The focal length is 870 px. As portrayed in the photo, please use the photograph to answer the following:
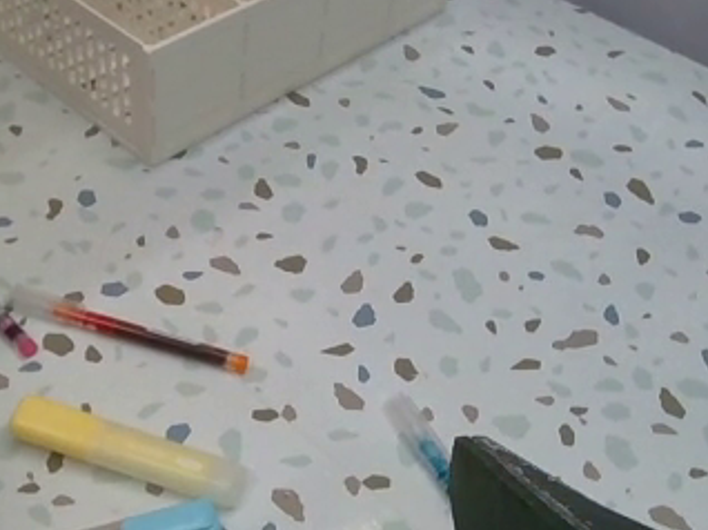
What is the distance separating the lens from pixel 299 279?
520mm

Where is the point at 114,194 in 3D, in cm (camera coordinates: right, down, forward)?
(-15.4, -4.5, 54.7)

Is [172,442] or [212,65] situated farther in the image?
[212,65]

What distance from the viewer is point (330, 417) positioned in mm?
454

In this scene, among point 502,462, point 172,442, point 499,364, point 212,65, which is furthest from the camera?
point 212,65

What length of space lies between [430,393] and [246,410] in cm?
10.1

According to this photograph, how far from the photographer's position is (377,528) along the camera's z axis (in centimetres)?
41.3

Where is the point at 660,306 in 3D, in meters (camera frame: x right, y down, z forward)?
(0.183, 0.026, 0.550)

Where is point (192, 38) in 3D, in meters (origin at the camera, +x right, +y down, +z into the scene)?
(-0.100, -0.139, 0.533)

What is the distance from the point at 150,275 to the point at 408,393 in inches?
6.50

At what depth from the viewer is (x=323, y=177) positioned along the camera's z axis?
0.589m

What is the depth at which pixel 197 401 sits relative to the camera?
44.8cm

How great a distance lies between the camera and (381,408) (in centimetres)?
46.3

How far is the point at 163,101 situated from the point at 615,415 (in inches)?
12.78

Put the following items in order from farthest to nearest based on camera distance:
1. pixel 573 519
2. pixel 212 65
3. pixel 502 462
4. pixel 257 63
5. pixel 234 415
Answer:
pixel 257 63 → pixel 212 65 → pixel 234 415 → pixel 502 462 → pixel 573 519

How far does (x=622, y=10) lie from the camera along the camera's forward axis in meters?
0.831

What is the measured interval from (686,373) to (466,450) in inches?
16.21

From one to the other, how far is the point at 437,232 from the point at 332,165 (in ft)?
0.288

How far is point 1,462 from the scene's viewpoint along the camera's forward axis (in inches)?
15.89

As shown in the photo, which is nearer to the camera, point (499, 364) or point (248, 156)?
point (499, 364)

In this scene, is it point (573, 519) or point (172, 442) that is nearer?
point (573, 519)

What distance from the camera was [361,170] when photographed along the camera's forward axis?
600mm

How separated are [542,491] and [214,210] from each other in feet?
1.494
